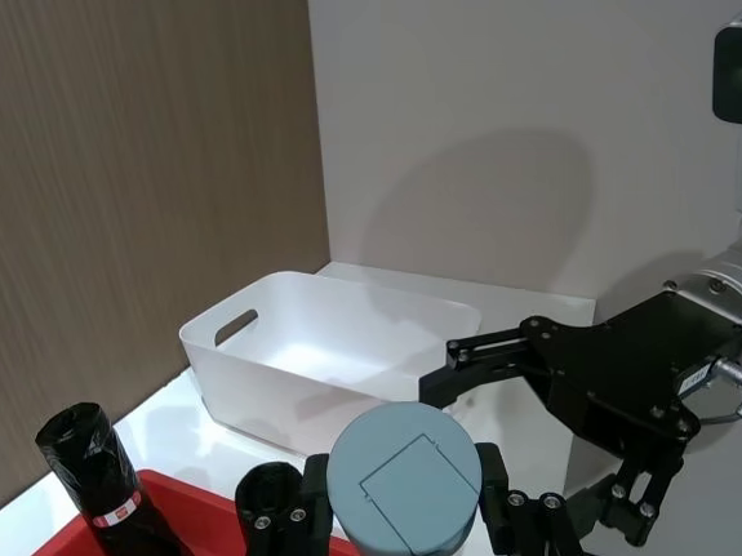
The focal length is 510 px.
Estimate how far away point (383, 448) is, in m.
0.163
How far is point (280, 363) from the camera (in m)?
0.694
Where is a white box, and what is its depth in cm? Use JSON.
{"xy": [330, 348], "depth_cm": 70.2}
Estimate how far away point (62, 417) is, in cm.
35.4
